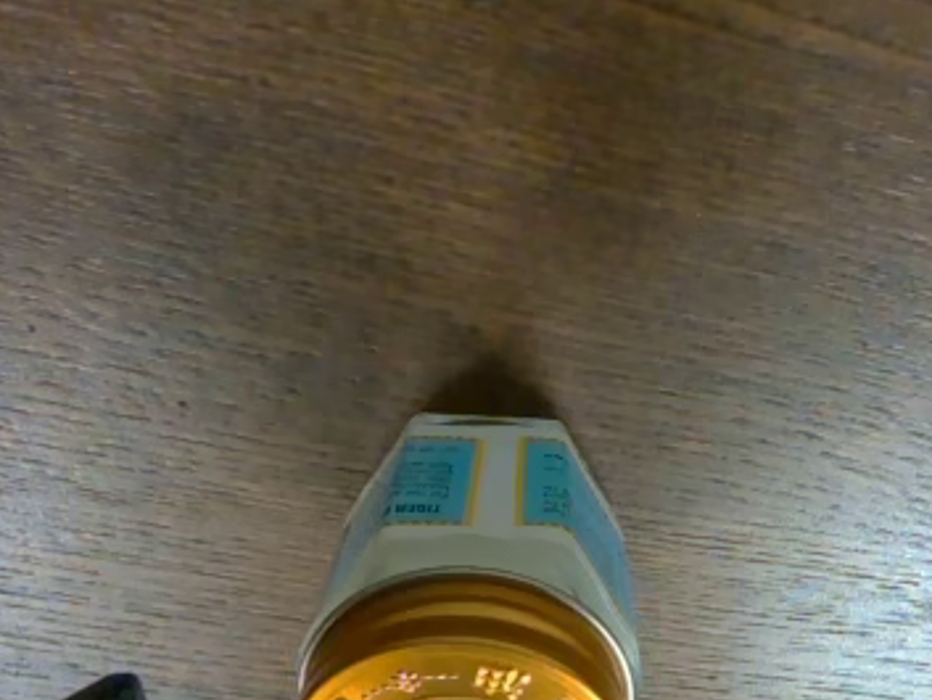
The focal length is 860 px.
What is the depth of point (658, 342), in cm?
12.5
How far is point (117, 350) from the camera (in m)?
0.124
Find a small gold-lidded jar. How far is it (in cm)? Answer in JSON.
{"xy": [473, 651], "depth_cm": 8.7}
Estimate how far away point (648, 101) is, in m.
0.109
